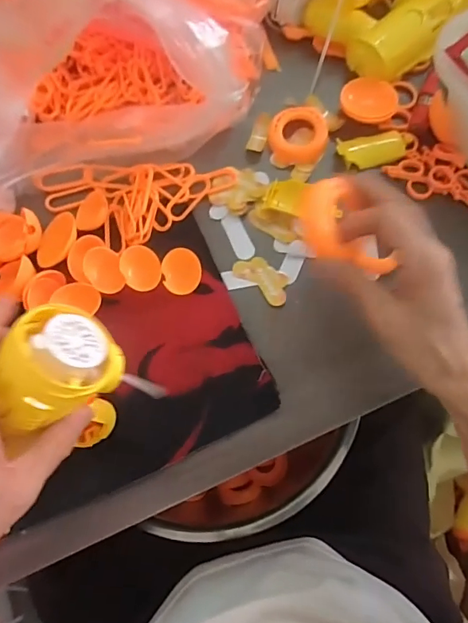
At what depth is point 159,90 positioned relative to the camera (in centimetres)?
46.0

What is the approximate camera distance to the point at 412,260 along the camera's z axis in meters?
0.27

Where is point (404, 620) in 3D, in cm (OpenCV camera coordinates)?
(13.7, 24.9, 36.7)

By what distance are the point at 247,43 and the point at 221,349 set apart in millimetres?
310

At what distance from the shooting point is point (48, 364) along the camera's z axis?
24.0 cm

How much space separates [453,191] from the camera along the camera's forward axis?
427 millimetres

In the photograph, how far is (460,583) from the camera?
66.4 centimetres

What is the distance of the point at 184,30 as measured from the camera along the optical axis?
0.32m

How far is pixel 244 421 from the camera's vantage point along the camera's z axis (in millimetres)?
379

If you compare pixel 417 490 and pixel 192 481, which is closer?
pixel 192 481

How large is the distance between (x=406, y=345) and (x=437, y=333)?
0.063 ft

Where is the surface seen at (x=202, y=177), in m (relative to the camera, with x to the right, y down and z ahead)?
(-0.031, -0.131, 0.445)

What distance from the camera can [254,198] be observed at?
438 mm

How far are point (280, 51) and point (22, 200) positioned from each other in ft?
1.05

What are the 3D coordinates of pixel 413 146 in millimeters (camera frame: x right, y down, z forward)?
(178, -164, 451)

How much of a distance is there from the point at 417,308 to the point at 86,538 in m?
0.30

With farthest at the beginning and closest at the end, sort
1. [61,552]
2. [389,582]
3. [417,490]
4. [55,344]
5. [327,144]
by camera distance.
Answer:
[417,490] → [327,144] → [389,582] → [61,552] → [55,344]

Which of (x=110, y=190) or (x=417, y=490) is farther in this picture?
(x=417, y=490)

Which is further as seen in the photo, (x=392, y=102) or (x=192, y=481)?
(x=392, y=102)

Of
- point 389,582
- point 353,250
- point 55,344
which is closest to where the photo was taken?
point 55,344

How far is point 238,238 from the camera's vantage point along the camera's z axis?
43.0 centimetres

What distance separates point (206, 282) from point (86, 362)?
17.8cm

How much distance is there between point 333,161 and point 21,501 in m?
0.40
